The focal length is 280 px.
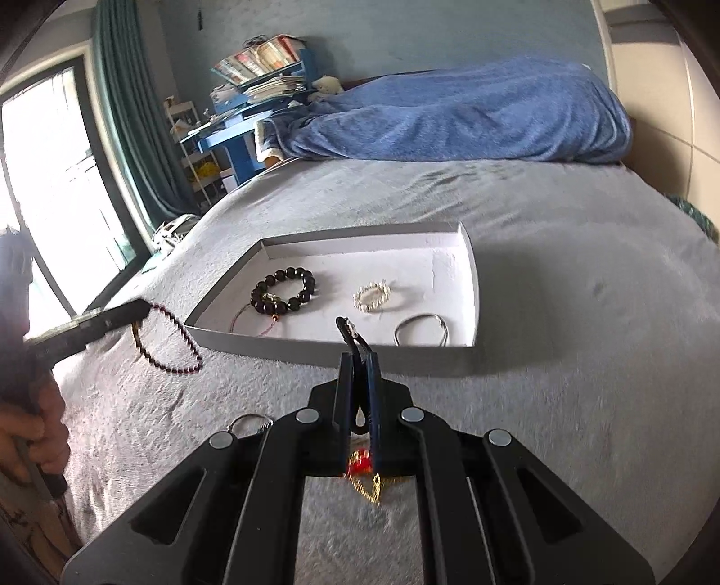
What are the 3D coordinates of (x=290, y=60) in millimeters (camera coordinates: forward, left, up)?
(1164, 387, 1386)

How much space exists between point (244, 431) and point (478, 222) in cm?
40.4

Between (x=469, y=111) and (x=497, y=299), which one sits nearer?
(x=497, y=299)

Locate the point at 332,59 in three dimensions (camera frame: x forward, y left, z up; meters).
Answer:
(1.251, 0.150, 1.470)

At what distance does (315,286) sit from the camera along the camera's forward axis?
33.0cm

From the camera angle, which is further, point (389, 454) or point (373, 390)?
point (373, 390)

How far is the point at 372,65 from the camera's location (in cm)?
123.1

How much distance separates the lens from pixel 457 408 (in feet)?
0.583

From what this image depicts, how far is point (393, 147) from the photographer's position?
82.1 centimetres

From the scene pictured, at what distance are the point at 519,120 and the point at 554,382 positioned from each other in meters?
0.834

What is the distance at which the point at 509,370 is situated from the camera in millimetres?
189

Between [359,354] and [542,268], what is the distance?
0.265m

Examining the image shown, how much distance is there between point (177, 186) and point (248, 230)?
5.705 ft

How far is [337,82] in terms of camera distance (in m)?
1.279

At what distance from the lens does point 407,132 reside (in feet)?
2.565

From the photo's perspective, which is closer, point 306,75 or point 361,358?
point 361,358

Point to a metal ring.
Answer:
(248,423)

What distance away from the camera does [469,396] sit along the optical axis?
18.3 cm

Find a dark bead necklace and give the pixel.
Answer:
[169, 342]
